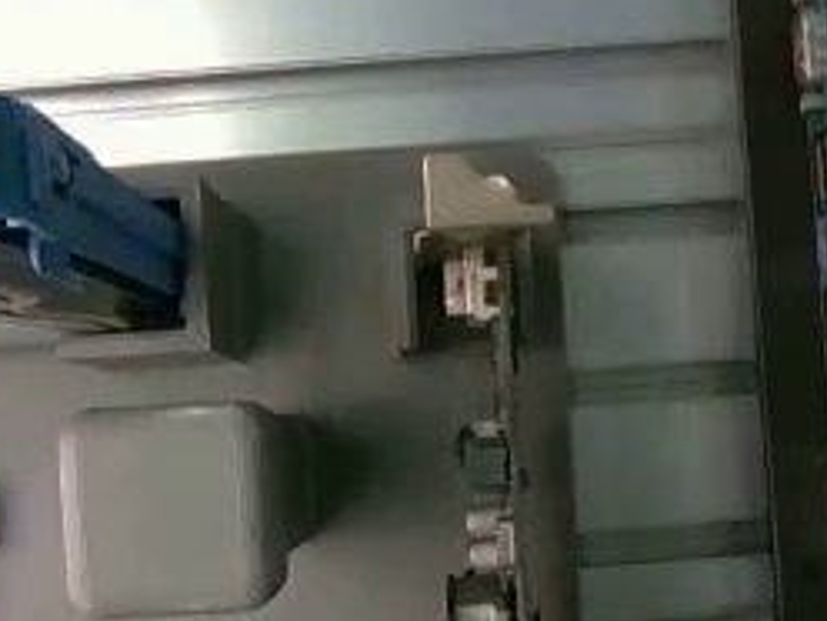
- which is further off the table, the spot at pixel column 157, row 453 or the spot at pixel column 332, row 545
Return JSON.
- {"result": "spot at pixel column 157, row 453"}
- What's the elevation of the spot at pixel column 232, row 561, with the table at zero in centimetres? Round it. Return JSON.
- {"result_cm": 14}
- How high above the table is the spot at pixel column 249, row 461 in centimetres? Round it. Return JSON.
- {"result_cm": 14}
